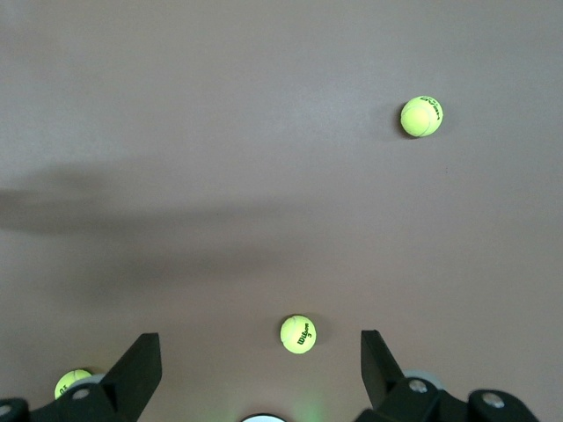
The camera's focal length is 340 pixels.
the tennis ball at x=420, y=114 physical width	6.5 centimetres
